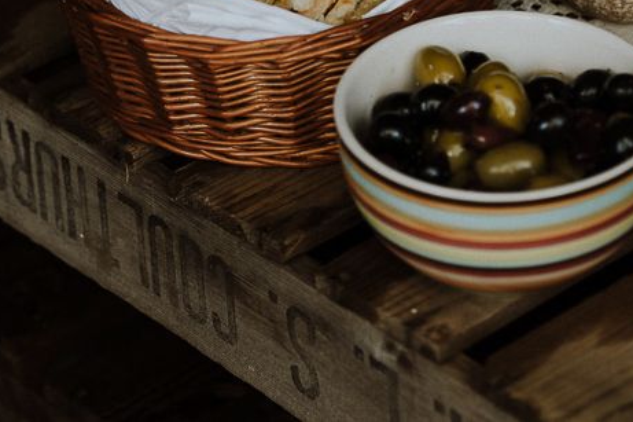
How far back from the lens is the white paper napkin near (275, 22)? 1.162 metres
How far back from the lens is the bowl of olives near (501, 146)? 1.102 metres
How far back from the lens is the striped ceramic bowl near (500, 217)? 1.070 metres
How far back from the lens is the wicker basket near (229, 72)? 1.173 metres
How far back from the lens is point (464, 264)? 1.094 metres
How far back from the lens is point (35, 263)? 1.512 metres
